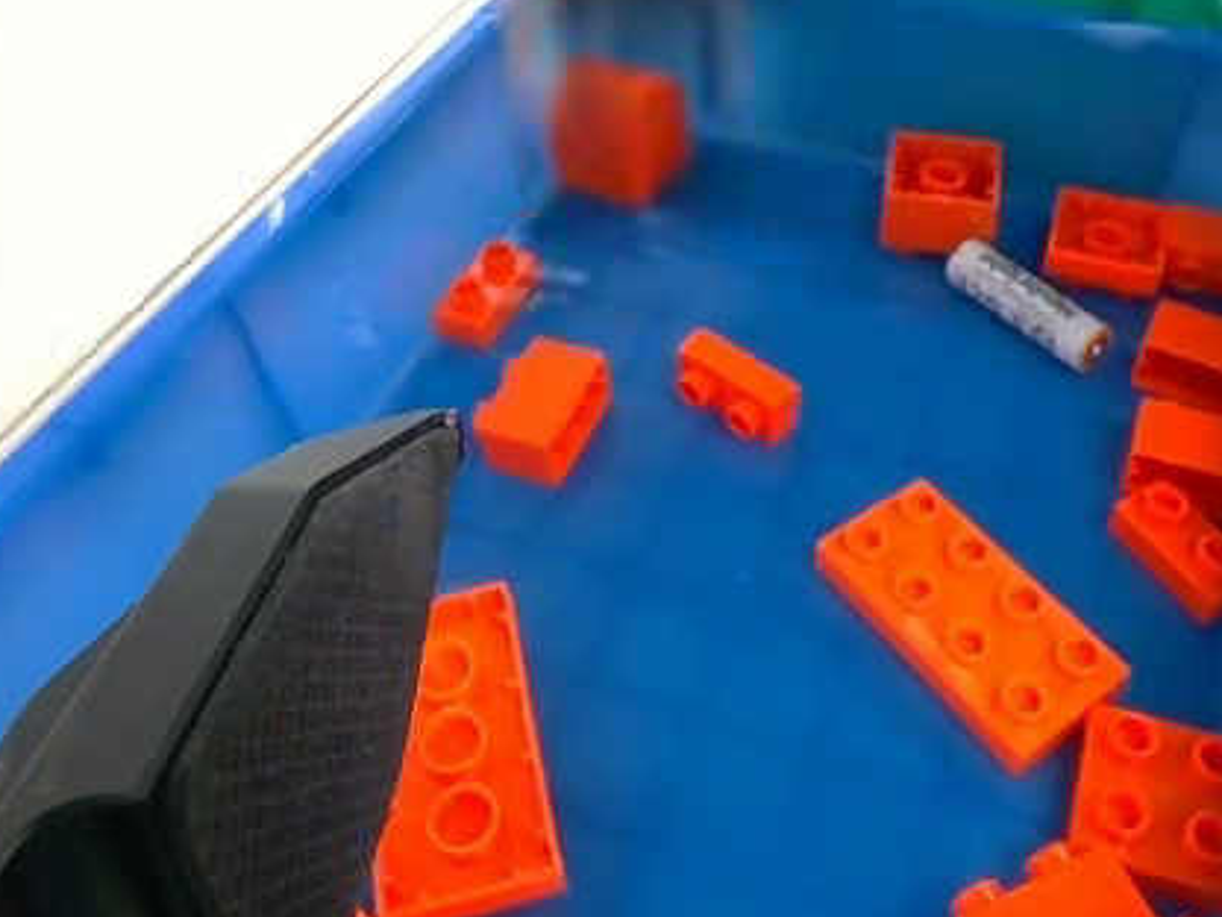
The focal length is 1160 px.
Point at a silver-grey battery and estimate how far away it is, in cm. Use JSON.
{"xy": [1020, 298], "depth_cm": 29.4}
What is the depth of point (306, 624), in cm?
6.9
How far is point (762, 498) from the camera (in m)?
0.261
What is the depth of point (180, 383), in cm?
21.7
